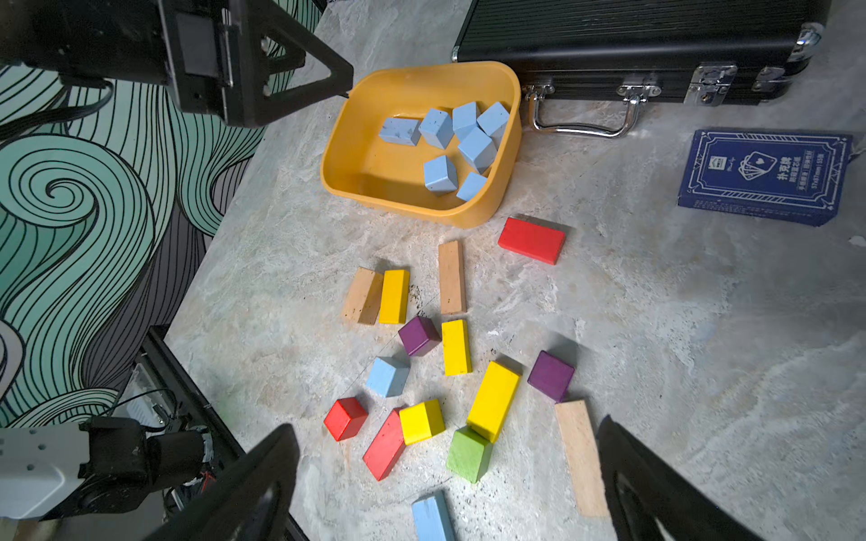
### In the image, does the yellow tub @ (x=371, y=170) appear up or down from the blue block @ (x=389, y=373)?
up

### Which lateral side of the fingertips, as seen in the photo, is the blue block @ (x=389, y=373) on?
left

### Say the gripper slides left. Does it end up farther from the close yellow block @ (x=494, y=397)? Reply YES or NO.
YES.

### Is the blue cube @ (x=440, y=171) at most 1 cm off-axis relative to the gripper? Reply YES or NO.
NO.

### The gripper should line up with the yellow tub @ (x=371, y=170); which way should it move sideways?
left

